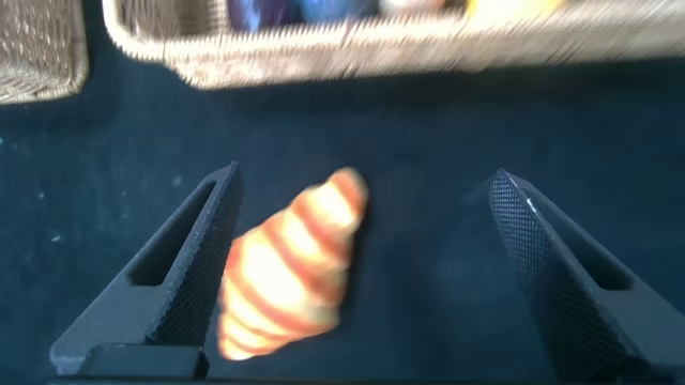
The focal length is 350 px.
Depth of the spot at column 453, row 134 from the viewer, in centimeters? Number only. 24
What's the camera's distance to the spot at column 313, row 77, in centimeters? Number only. 24
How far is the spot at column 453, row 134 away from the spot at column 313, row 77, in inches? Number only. 4
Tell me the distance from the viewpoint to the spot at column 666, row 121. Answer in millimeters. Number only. 218
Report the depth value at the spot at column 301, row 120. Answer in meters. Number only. 0.25
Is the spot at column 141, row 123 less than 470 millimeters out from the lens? yes
